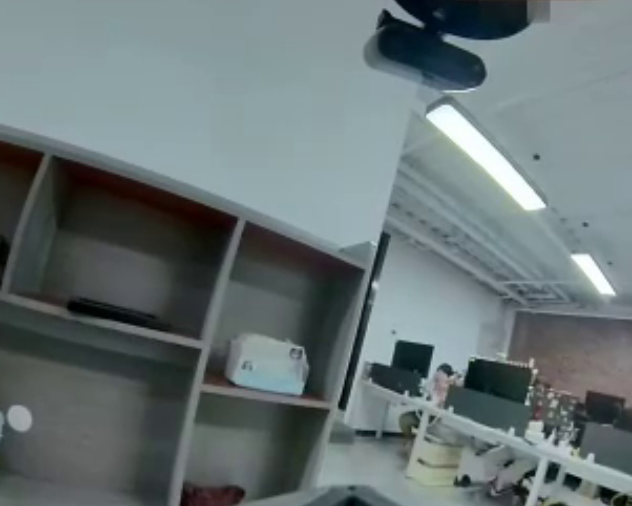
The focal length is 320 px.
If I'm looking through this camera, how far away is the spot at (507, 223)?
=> Around 3.15 metres
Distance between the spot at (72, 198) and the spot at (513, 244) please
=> Around 4.09 metres
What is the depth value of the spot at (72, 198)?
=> Around 0.50 metres
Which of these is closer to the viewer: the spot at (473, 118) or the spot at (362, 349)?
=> The spot at (473, 118)
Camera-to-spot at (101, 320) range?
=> Around 0.40 metres
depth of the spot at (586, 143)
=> Around 1.80 metres
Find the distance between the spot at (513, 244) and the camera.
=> Around 3.49 metres
